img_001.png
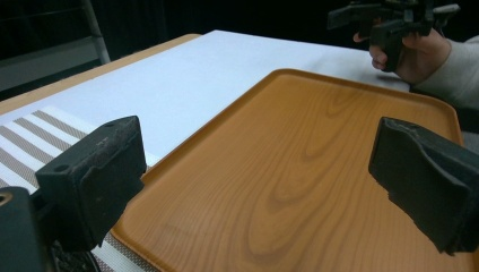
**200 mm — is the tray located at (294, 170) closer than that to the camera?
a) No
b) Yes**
a) No

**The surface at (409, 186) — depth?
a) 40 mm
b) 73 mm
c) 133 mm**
b) 73 mm

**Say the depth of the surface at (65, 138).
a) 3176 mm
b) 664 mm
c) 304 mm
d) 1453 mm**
c) 304 mm

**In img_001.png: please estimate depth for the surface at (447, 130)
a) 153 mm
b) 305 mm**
b) 305 mm

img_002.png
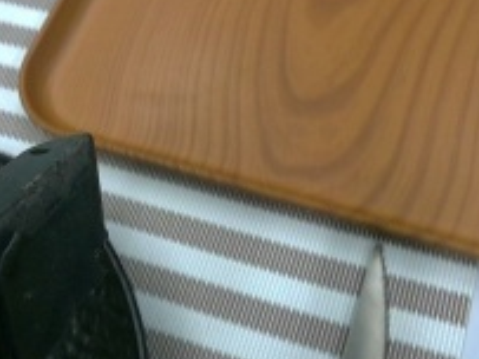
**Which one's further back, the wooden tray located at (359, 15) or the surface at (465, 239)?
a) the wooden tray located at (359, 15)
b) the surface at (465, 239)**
a) the wooden tray located at (359, 15)

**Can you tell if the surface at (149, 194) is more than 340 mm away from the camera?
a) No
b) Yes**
a) No

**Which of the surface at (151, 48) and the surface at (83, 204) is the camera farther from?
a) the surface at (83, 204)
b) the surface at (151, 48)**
b) the surface at (151, 48)

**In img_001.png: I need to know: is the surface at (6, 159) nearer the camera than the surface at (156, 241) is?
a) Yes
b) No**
b) No

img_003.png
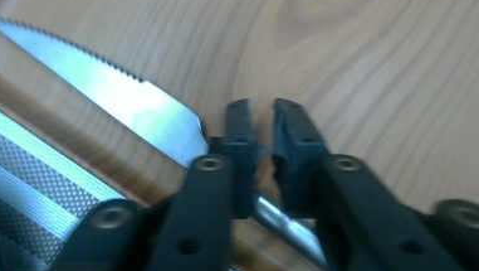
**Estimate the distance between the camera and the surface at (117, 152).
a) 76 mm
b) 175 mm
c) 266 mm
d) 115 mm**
d) 115 mm

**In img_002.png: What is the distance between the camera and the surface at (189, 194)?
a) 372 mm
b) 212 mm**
b) 212 mm

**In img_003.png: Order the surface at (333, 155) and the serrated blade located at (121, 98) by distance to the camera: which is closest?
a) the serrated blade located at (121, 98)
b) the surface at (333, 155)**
b) the surface at (333, 155)

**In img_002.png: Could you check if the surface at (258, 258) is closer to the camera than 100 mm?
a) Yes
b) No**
b) No

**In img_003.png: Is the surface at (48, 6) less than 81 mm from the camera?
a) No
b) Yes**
a) No

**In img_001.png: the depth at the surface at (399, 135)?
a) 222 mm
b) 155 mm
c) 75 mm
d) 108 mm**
c) 75 mm

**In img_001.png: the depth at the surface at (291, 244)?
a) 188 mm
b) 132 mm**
a) 188 mm

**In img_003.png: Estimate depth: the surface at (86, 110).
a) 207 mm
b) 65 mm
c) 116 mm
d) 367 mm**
c) 116 mm

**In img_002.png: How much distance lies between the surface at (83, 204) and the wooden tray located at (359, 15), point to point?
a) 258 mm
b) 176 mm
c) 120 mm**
b) 176 mm

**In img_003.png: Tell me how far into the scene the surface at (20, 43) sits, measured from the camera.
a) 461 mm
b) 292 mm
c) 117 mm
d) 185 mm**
c) 117 mm

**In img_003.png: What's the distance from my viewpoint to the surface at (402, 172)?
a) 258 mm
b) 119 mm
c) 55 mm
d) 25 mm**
b) 119 mm

